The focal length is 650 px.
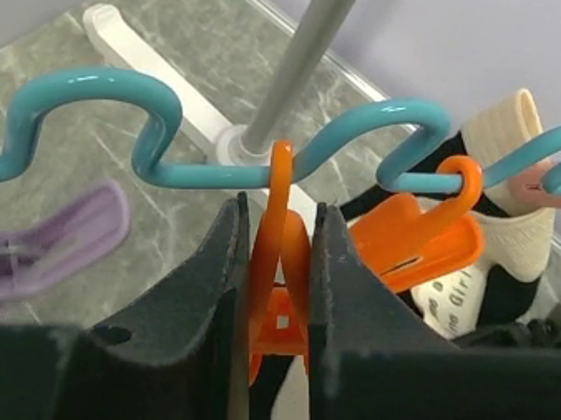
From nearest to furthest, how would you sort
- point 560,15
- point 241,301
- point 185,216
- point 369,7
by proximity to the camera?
point 241,301 < point 185,216 < point 560,15 < point 369,7

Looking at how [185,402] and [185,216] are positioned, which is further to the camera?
[185,216]

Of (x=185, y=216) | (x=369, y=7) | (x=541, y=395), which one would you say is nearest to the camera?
(x=541, y=395)

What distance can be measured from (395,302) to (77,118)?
48.2 centimetres

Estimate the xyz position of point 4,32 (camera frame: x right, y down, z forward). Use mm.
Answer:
(-221, -143, 520)

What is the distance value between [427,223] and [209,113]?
1.384ft

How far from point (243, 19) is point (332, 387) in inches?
25.76

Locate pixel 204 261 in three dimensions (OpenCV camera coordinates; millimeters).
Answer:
(-12, 8, 106)

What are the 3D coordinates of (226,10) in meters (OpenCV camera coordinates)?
(-0.055, -0.204, 0.651)

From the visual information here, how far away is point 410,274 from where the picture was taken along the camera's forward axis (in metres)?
0.16

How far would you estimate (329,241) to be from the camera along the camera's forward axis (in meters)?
0.12

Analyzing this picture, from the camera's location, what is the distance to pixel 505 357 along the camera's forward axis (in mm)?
34

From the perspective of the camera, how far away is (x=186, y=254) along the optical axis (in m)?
0.51

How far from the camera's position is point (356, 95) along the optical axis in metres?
0.66

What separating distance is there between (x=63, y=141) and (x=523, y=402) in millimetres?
518

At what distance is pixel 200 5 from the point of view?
25.18 inches

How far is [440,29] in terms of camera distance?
643mm

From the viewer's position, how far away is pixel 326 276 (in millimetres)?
100

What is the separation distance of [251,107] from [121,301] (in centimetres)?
22.2

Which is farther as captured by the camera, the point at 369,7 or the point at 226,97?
the point at 369,7

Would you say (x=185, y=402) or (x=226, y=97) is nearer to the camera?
(x=185, y=402)

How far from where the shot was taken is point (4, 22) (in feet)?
1.68

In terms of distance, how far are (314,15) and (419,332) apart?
33.2 cm
